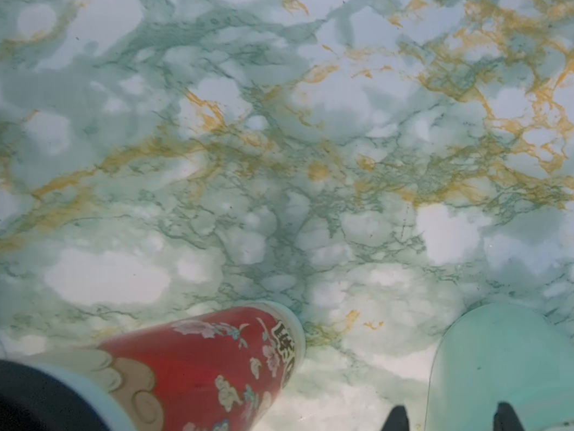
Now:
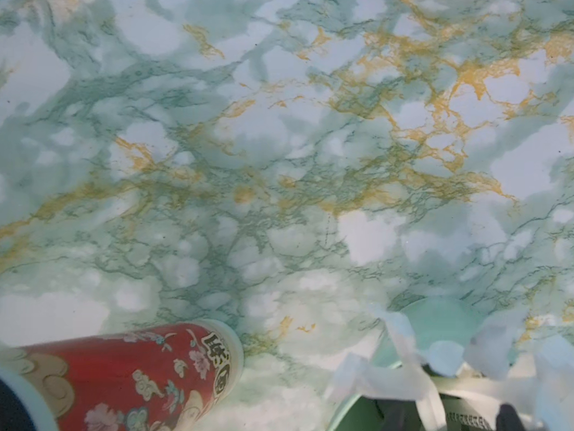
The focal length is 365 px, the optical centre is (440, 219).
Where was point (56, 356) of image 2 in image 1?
[141, 362]
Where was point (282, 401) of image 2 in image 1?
[341, 398]
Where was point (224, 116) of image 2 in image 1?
[304, 80]
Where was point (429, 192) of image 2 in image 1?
[520, 193]
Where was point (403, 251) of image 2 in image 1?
[484, 255]
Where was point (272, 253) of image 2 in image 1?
[343, 240]
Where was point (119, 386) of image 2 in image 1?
[203, 398]
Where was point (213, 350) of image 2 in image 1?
[282, 343]
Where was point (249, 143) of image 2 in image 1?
[327, 115]
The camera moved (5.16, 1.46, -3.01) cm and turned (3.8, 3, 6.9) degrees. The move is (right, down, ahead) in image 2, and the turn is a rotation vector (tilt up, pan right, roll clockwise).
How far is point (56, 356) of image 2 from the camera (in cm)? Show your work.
Same point in image 1: (141, 362)
Lens distortion: small, but non-square pixels can throw off triangulation
Estimated depth ~ 14.5 cm
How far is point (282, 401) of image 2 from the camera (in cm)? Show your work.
Same point in image 1: (341, 398)
Lens distortion: small, but non-square pixels can throw off triangulation
Estimated depth ~ 27.2 cm
